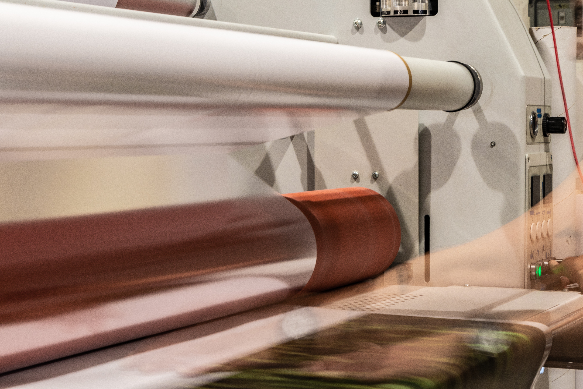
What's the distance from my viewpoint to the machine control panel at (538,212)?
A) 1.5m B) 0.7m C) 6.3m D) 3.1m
A) 1.5m
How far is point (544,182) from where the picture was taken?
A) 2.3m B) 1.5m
B) 1.5m
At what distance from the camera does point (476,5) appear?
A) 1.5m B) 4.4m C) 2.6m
A) 1.5m
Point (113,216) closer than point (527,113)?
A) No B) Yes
B) Yes
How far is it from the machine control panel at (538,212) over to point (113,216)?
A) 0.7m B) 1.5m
A) 0.7m
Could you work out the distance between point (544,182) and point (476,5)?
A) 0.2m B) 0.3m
B) 0.3m
